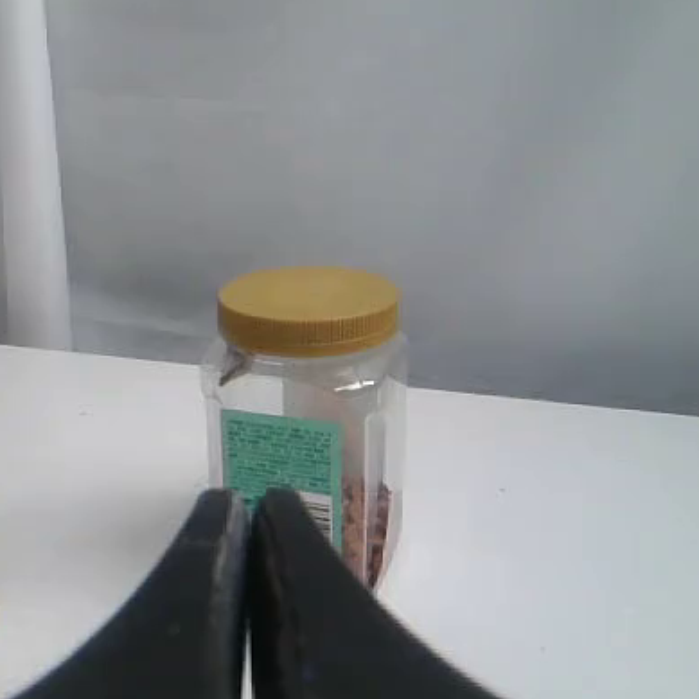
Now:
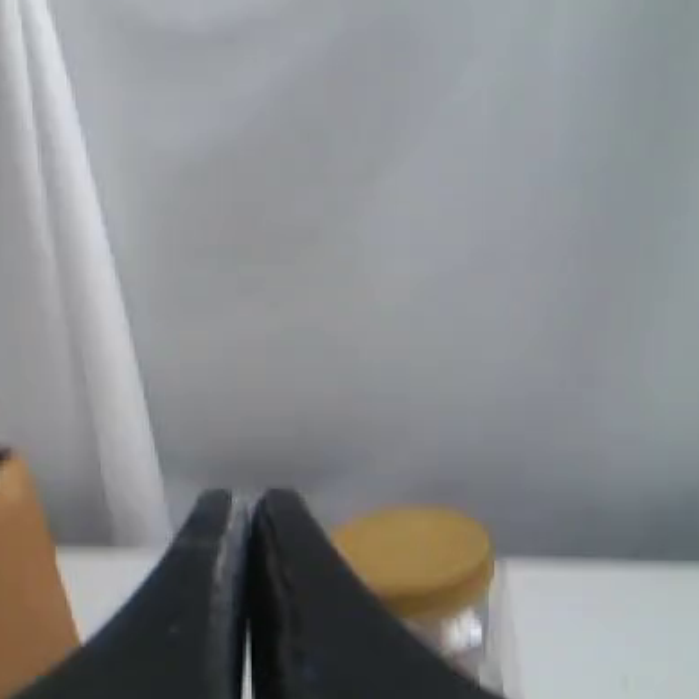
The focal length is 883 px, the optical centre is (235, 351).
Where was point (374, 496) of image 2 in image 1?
hidden
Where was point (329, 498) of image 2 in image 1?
hidden
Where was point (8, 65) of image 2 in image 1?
out of view
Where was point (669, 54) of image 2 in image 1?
out of view
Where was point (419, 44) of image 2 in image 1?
out of view
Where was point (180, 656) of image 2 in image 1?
on the gripper
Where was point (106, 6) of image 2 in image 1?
out of view
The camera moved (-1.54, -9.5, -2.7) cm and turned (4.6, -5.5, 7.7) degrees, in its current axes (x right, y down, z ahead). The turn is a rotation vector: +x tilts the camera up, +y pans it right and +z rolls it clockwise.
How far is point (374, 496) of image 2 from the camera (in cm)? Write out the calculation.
In image 1: hidden, so can't triangulate
Depth ≈ 77.7 cm
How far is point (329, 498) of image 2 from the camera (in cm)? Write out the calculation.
In image 1: hidden, so can't triangulate
Depth ≈ 78.9 cm
